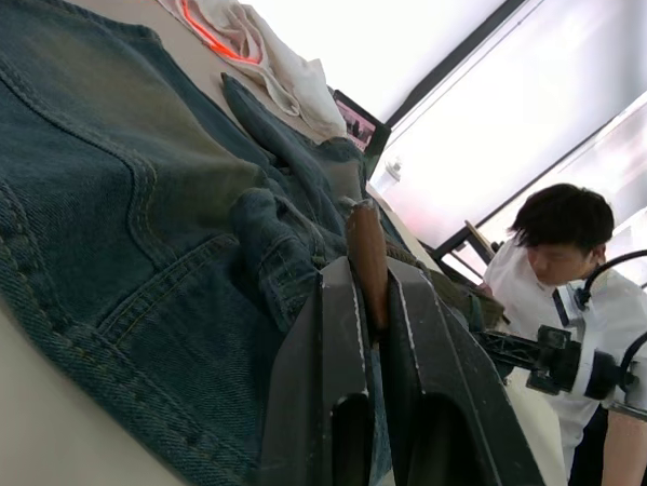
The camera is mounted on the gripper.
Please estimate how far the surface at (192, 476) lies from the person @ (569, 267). 99.6 centimeters
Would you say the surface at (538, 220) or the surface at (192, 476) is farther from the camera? the surface at (538, 220)
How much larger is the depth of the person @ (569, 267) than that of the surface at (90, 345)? 80.0 centimeters
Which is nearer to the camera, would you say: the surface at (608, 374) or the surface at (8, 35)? the surface at (8, 35)
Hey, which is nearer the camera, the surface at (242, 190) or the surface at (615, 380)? the surface at (242, 190)
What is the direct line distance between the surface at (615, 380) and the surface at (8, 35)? 50.6 centimeters
